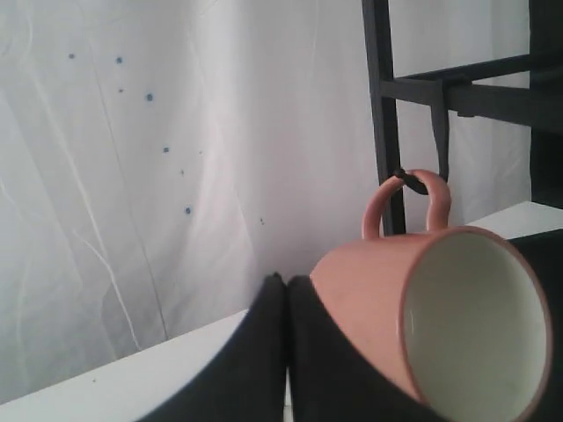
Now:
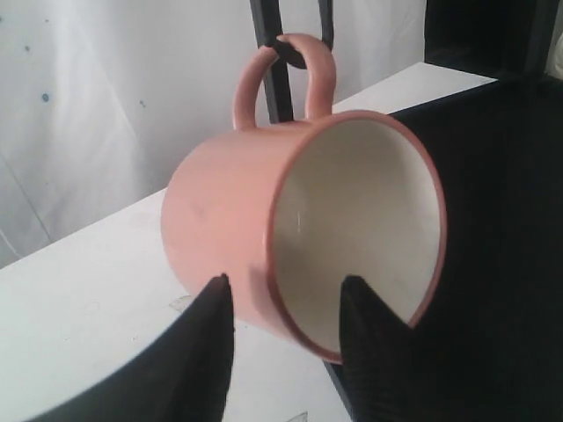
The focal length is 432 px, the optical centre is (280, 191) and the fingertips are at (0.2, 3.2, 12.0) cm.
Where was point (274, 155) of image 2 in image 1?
[401, 256]
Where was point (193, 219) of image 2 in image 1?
[334, 303]
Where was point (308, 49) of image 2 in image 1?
[429, 180]
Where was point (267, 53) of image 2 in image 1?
[396, 181]
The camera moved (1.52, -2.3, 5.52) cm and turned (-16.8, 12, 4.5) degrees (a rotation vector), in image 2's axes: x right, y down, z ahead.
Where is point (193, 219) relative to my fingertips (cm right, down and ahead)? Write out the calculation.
Match in image 1: (334, 303)
Lens distortion: small
Without the rotation = (334, 303) rotated by (16.8, -12, -4.5) degrees = (246, 172)
Shift in x = 246 - 193 = 53 px
Pixels from centre = 246 - 280 = -34 px
Depth = (focal length * move right - pixels from centre * move ahead) / shift = (432 * 1.52 - (-34) * 5.52) / 53 = (656.64 - (-187.68)) / 53 = 844.32 / 53 = 15.9 cm
Right of the camera = (x - centre x) * depth / focal length = (193 - 280) * 15.9 / 432 = -3.2 cm
Down from the camera = (y - centre y) * depth / focal length = (219 - 191) * 15.9 / 432 = 1.0 cm
From the fingertips = (right, down, depth) - fingertips = (-3.2, 1.0, 15.9) - (0.2, 3.2, 12.0) = (-3.4, -2.2, 3.9) cm
Between the fingers? no
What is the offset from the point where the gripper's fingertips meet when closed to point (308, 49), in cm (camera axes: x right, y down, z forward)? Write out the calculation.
Match in image 1: (429, 180)
Lens distortion: small
Without the rotation = (429, 180) rotated by (16.8, -12, -4.5) degrees = (332, 43)
Shift in x = 332 - 308 = 24 px
Pixels from centre = 332 - 280 = 52 px
Depth = (focal length * move right - pixels from centre * move ahead) / shift = (432 * 1.52 - 52 * 5.52) / 24 = (656.64 - 287.04) / 24 = 369.6 / 24 = 15.4 cm
Right of the camera = (x - centre x) * depth / focal length = (308 - 280) * 15.4 / 432 = 1.0 cm
Down from the camera = (y - centre y) * depth / focal length = (49 - 191) * 15.4 / 432 = -5.1 cm
From the fingertips = (right, down, depth) - fingertips = (1.0, -5.1, 15.4) - (0.2, 3.2, 12.0) = (0.8, -8.3, 3.4) cm
Between the fingers? no
